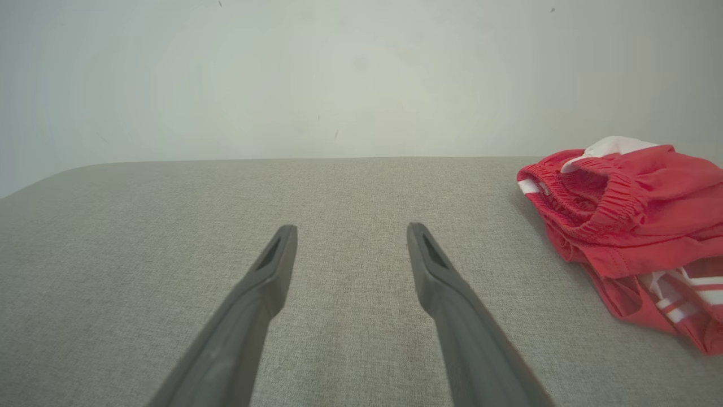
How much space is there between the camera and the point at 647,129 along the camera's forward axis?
0.504m

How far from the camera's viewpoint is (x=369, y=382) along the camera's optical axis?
16.1 cm

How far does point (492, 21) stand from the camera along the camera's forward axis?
452 mm

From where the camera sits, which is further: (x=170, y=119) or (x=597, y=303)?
(x=170, y=119)

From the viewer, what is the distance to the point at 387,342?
17.8 centimetres

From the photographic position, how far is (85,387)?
168 mm

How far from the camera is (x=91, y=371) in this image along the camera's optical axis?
6.91 inches

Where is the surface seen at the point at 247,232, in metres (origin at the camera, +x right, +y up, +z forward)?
(-0.113, -0.007, 0.273)

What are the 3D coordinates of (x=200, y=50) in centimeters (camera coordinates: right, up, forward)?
(-31.6, 34.2, 52.9)

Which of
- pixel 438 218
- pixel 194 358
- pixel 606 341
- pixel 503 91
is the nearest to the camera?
pixel 194 358

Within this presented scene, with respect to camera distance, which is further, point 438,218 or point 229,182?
point 229,182

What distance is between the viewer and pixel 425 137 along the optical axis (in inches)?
22.23

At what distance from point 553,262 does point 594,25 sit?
1.569 ft

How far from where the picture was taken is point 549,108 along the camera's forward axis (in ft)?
1.669

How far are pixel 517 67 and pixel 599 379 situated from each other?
0.513m

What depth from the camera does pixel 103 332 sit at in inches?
7.73

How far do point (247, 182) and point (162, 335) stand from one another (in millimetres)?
224

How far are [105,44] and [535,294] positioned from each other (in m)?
0.848

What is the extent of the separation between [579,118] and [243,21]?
0.651m

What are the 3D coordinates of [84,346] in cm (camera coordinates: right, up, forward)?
(-19.9, -8.6, 18.9)

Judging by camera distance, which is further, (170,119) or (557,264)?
(170,119)

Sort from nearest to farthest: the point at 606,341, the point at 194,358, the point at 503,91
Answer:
the point at 194,358 → the point at 606,341 → the point at 503,91

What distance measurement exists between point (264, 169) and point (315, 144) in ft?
0.702
